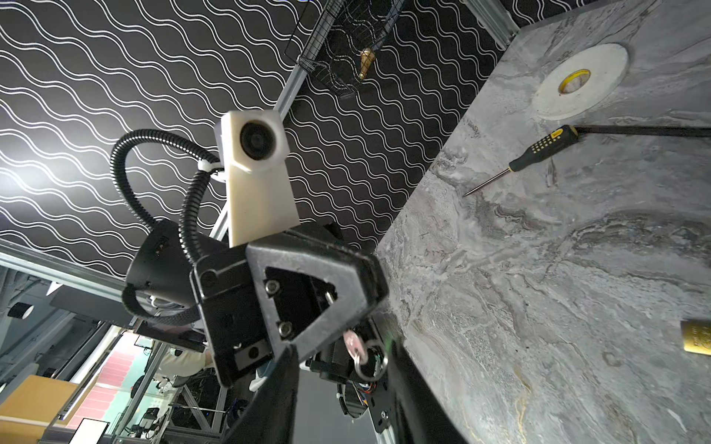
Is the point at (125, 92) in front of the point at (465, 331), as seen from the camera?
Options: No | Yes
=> No
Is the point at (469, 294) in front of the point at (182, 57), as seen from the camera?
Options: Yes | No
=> Yes
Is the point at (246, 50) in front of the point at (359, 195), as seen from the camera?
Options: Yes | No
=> Yes
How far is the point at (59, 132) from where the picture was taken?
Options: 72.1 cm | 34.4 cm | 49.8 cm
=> 49.8 cm
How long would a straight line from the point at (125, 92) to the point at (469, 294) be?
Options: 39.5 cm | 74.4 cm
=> 74.4 cm
